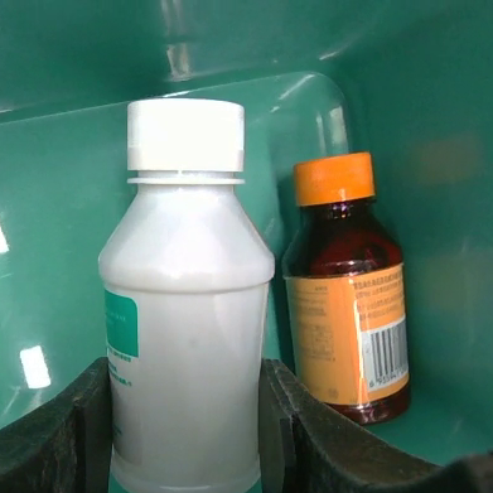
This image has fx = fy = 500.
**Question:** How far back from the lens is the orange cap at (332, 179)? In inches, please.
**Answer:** About 6.7 in.

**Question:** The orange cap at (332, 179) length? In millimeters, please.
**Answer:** About 27 mm.

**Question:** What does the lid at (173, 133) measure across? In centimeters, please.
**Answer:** About 1.5 cm.

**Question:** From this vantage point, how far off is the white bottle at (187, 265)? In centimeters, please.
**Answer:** About 10.9 cm.

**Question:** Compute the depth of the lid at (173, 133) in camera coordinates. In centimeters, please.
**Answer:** About 10.9 cm.

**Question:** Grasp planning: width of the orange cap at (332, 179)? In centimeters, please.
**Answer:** About 1.5 cm.

